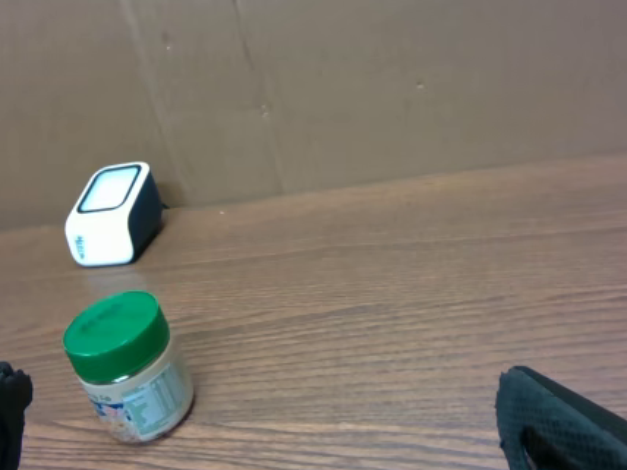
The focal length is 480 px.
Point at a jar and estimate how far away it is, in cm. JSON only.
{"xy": [120, 346], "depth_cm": 29.1}
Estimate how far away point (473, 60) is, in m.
0.535
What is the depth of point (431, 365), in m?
0.329
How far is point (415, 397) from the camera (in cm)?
30.7
